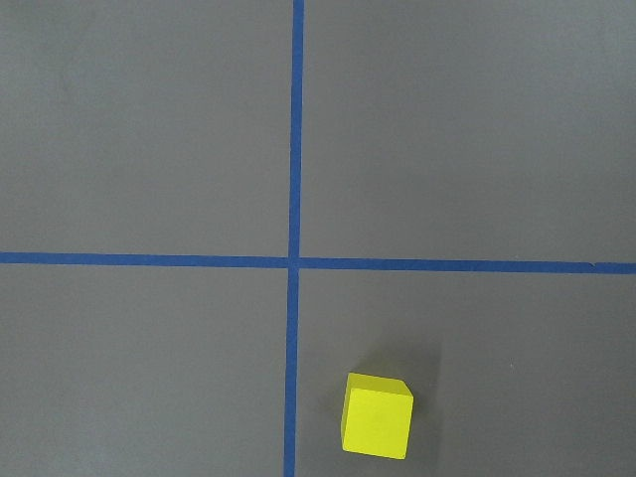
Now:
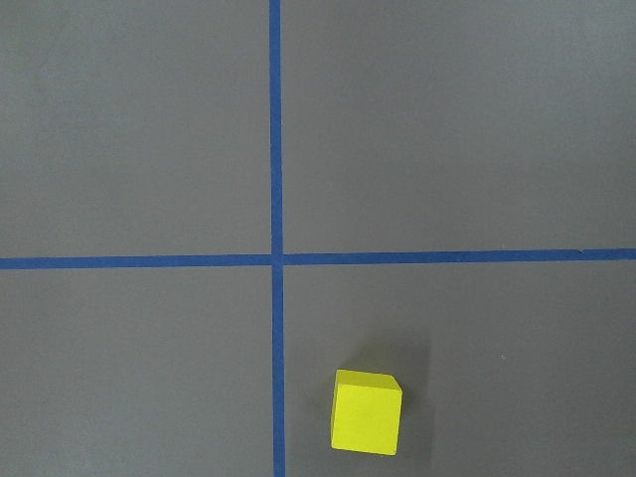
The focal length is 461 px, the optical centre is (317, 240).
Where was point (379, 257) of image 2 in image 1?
[393, 264]
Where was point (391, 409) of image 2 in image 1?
[402, 415]
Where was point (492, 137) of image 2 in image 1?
[509, 149]
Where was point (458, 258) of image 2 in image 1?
[472, 267]
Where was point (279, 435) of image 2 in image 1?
[290, 435]
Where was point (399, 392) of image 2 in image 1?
[410, 397]
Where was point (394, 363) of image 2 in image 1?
[405, 368]
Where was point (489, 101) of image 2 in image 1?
[508, 113]
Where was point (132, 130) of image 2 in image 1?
[154, 131]
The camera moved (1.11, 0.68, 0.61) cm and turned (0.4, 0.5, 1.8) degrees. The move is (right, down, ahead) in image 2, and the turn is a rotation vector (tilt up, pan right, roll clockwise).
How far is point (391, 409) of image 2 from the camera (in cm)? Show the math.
In image 1: (402, 415)
Lens distortion: small
With the camera's turn undone = (402, 415) rotated by (-0.4, -0.5, -1.8) degrees = (404, 416)
Disparity in x = 404 − 391 = 13 px
Pixels from centre = 404 − 317 = 87 px
Depth = (focal length × move right − pixels from centre × move ahead) ÷ disparity = (461 × 1.11 − 87 × 0.61) ÷ 13 = (511.71 − 53.07) ÷ 13 = 458.64 ÷ 13 = 35.3 cm
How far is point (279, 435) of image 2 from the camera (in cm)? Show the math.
In image 1: (290, 435)
Lens distortion: small
With the camera's turn undone = (290, 435) rotated by (-0.4, -0.5, -1.8) degrees = (292, 440)
Disparity in x = 292 − 279 = 13 px
Pixels from centre = 292 − 317 = -25 px
Depth = (focal length × move right − pixels from centre × move ahead) ÷ disparity = (461 × 1.11 − (-25) × 0.61) ÷ 13 = (511.71 − (-15.25)) ÷ 13 = 526.96 ÷ 13 = 40.5 cm
